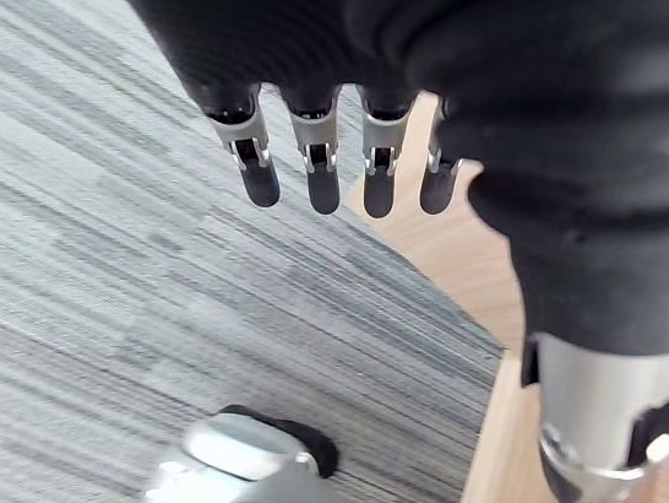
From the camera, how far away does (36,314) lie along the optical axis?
528mm

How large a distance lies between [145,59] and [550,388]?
769mm

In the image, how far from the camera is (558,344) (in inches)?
2.12

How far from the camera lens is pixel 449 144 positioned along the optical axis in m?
0.061

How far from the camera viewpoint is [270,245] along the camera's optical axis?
63.8 cm

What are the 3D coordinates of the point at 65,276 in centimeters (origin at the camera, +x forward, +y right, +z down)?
(54.9, -37.0, 3.7)

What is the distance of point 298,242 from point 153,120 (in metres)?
0.296

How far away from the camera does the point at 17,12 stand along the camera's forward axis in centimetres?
62.3

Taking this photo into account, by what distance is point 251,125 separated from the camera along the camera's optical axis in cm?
13.7

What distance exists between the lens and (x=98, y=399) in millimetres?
521

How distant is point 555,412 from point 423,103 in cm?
37.1

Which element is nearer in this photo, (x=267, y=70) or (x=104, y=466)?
(x=267, y=70)

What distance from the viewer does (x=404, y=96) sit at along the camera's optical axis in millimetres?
116

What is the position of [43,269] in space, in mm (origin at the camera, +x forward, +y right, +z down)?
(544, -395, 26)

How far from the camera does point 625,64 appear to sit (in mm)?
39

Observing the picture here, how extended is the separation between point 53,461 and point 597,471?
634mm

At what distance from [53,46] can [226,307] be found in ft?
1.565

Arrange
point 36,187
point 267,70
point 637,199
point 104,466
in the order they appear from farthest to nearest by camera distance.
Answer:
point 36,187 → point 104,466 → point 267,70 → point 637,199

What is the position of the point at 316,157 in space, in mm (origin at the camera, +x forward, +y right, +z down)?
(172, -7, -42)

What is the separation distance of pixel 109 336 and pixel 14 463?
0.180 metres

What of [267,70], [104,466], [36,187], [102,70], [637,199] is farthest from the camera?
[102,70]

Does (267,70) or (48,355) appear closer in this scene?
(267,70)

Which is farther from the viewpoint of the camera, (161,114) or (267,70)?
(161,114)
